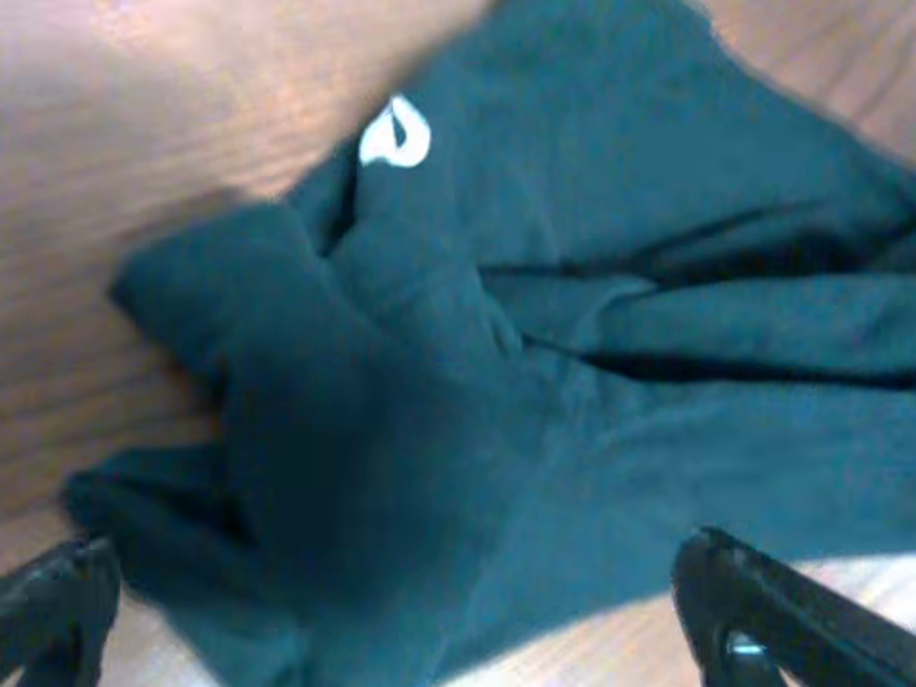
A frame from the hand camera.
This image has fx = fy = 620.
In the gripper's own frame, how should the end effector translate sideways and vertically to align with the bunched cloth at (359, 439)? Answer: 1.0 cm left, 2.5 cm down
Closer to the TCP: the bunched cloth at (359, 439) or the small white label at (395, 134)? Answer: The bunched cloth
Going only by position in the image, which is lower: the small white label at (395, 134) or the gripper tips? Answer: The gripper tips
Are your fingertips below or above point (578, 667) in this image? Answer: Above
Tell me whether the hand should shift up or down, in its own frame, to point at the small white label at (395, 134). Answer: Up
